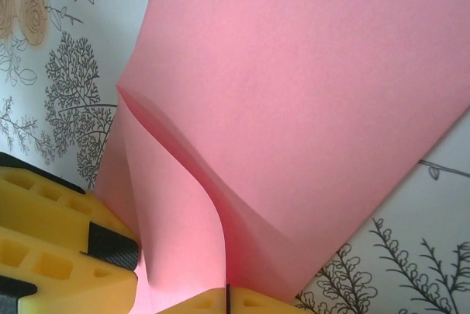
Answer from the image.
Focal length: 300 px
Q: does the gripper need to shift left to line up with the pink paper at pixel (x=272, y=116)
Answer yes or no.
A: No.
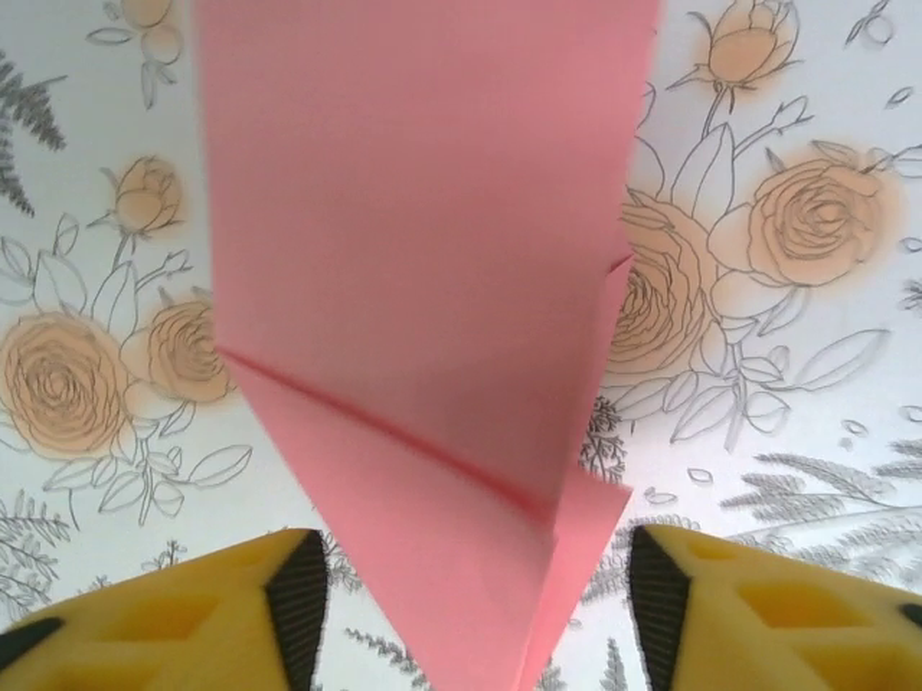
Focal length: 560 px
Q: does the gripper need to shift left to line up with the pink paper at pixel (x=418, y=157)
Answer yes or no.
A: Yes.
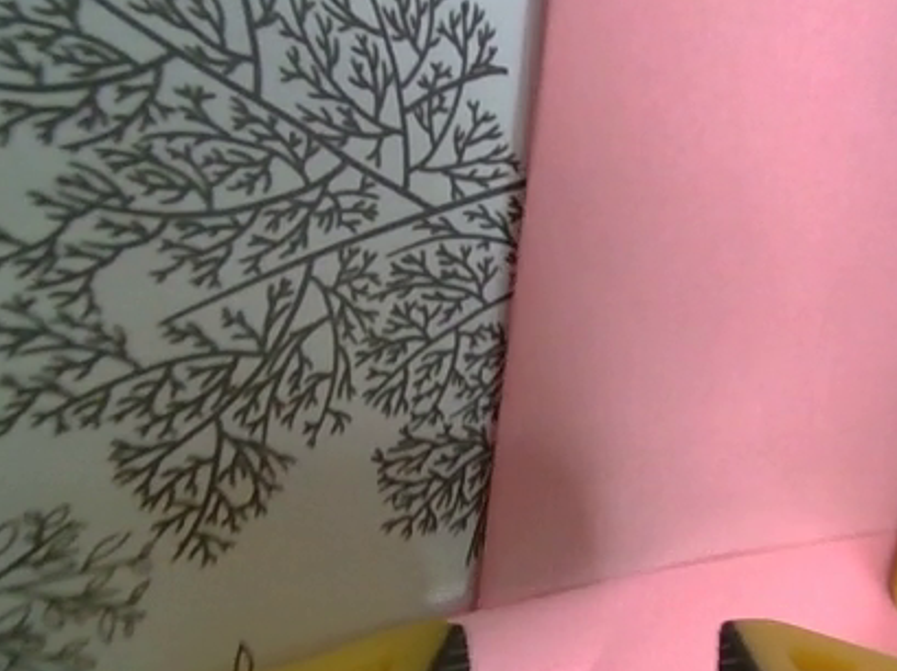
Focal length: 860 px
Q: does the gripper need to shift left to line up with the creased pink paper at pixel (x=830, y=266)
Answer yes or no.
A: No.
